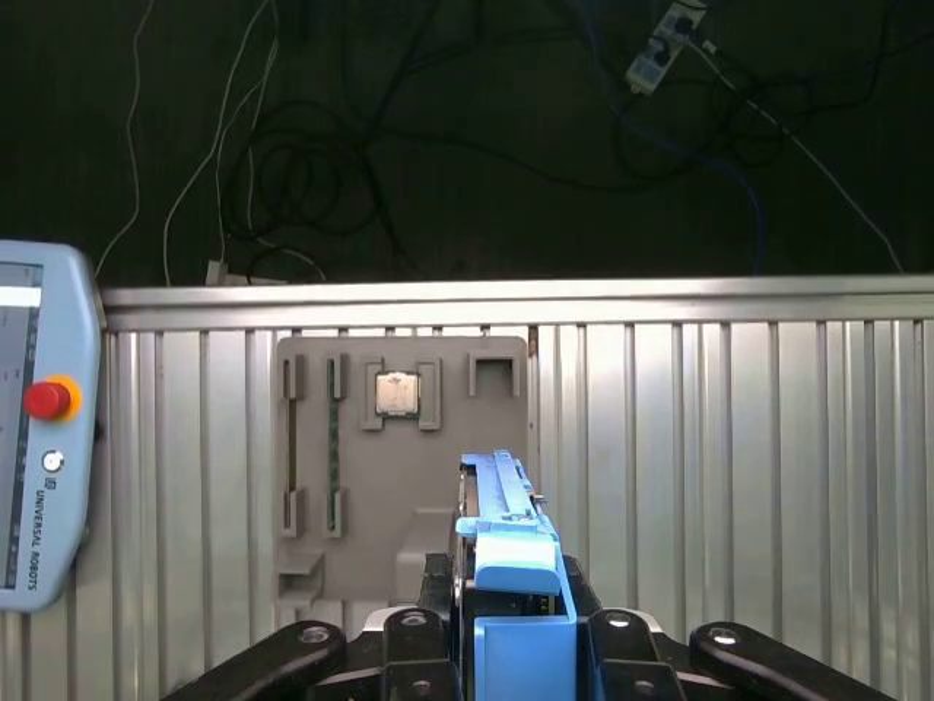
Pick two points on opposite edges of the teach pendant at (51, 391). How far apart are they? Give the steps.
Real size ≈ 28.7 cm
Edge pixels: (51, 244), (51, 602)
Size in pixels = 602 - 244 = 358 px
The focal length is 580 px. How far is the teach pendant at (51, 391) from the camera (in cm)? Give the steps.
Distance from the camera = focal length * real size / size in pixels = 580 * 28.7 / 358 = 46.5 cm
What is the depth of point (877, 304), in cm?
47.7
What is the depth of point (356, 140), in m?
1.326
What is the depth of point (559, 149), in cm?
131.5
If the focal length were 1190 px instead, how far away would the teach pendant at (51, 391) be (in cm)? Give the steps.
Distance from the camera = focal length * real size / size in pixels = 1190 * 28.7 / 358 = 95.4 cm
